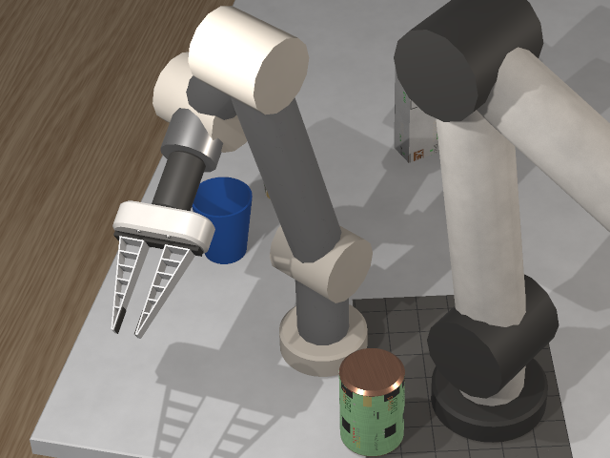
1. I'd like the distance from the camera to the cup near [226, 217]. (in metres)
2.05 meters.
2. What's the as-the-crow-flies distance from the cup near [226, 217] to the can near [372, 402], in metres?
0.37 meters.
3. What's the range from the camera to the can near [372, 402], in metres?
1.80 meters.
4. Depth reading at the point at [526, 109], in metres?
1.59 meters.
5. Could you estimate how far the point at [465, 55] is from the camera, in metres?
1.56 meters.
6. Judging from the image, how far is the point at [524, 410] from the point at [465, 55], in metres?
0.49 meters.
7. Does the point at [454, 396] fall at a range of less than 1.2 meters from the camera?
No.
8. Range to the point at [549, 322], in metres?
1.84 meters.
